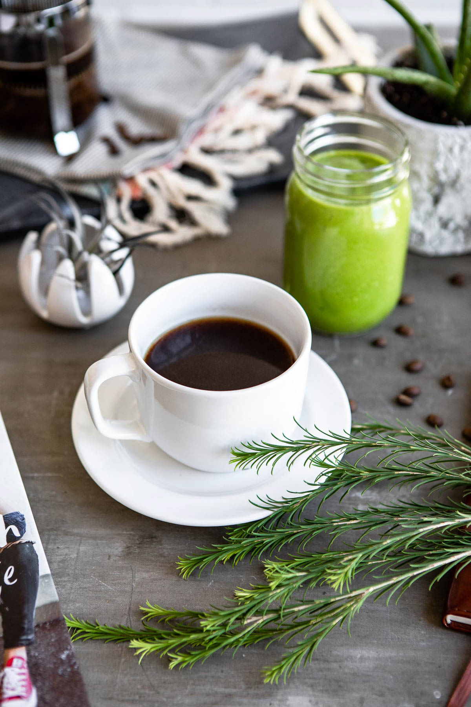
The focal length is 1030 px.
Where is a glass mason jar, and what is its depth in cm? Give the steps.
Location: (347, 220)
Endpoints: (341, 332), (351, 114)
Span in the image = √((351 - 341)² + (332 - 114)²) = 218 px
True span ≈ 12.9 cm
Depth = focal length × true span / span in the image = 1030 × 12.9 / 218 = 60.9 cm
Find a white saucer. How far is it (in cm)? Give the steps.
Location: (182, 482)
Endpoints: (87, 469), (349, 429)
Span in the image = √((349 - 87)² + (469 - 429)²) = 265 px
True span ≈ 13.8 cm
Depth = focal length × true span / span in the image = 1030 × 13.8 / 265 = 53.6 cm
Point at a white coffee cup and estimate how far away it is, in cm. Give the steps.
Location: (198, 409)
Endpoints: (112, 438), (302, 309)
Span in the image = √((302 - 112)² + (438 - 309)²) = 230 px
True span ≈ 11.7 cm
Depth = focal length × true span / span in the image = 1030 × 11.7 / 230 = 52.4 cm
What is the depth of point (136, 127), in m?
0.763
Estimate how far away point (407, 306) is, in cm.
66.7
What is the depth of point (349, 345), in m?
0.638
